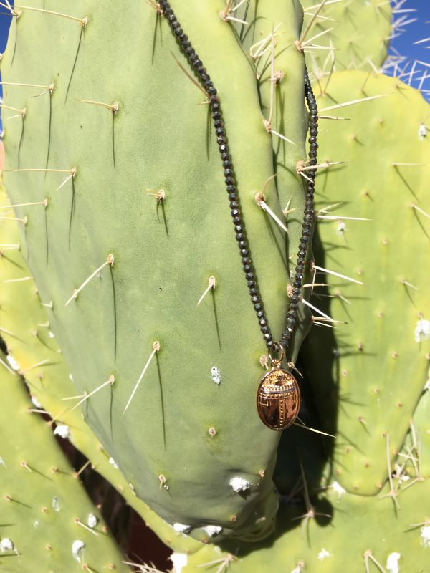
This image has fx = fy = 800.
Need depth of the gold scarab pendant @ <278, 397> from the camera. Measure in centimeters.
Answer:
Approx. 31.0 cm.
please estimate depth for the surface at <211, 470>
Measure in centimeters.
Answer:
Approx. 33.9 cm.
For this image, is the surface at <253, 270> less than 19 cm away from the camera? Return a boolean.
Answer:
False
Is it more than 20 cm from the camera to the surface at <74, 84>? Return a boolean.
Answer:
True
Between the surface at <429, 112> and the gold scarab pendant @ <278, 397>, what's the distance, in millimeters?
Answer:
Approx. 187 mm.
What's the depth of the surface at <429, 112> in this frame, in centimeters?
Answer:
Approx. 41.1 cm.
